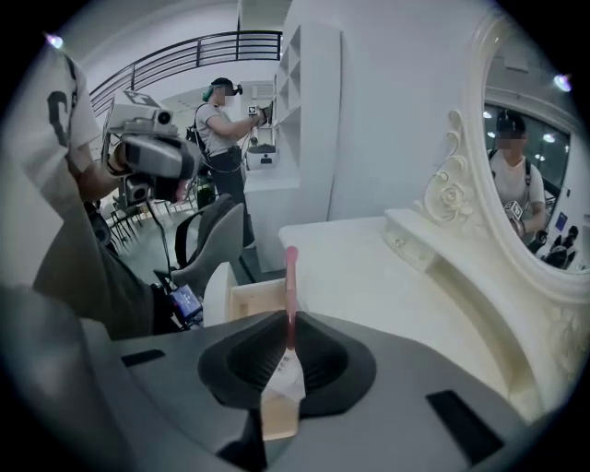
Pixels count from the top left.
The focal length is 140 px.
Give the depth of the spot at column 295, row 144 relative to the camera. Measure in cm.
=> 123.3
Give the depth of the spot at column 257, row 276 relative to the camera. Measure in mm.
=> 1220
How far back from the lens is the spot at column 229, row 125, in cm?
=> 78.9
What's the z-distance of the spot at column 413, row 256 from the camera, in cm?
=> 28.7
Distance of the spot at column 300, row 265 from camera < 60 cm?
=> Yes
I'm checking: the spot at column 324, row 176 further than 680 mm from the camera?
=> Yes
